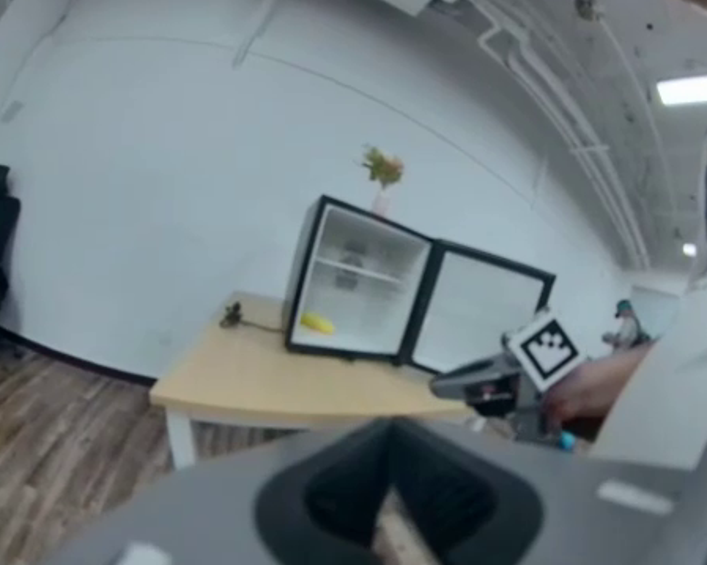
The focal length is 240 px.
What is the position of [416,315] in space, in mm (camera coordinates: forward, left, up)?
(778, -212, -112)

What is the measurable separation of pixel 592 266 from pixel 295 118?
4.097 metres

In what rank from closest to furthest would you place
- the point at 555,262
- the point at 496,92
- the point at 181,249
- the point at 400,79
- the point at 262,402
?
the point at 262,402 < the point at 181,249 < the point at 400,79 < the point at 496,92 < the point at 555,262

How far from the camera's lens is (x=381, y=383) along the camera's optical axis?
67.7cm

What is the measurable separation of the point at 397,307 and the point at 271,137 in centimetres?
119.4

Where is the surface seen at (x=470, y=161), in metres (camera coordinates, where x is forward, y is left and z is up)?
(1.639, -0.889, 0.981)

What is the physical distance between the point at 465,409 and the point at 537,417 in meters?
0.484

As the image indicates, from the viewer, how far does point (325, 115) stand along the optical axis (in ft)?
4.318

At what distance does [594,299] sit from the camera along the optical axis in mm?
2620

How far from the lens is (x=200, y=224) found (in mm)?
1227

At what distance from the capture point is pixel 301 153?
1.317 meters

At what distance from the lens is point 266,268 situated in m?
1.353

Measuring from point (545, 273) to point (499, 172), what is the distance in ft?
5.261

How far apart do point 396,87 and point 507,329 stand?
5.605 ft

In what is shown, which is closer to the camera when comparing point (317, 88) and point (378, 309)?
point (378, 309)

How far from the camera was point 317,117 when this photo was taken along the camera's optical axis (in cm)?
130.8

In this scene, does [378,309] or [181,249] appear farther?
[181,249]

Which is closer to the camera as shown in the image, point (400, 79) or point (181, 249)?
point (181, 249)

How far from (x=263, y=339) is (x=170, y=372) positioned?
0.342 m

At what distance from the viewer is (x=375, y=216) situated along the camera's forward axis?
0.717m

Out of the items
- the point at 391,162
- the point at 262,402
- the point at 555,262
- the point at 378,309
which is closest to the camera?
the point at 262,402

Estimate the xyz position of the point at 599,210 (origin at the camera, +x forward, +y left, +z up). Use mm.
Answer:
(2408, -3622, 1198)

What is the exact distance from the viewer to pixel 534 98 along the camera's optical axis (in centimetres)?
133.2
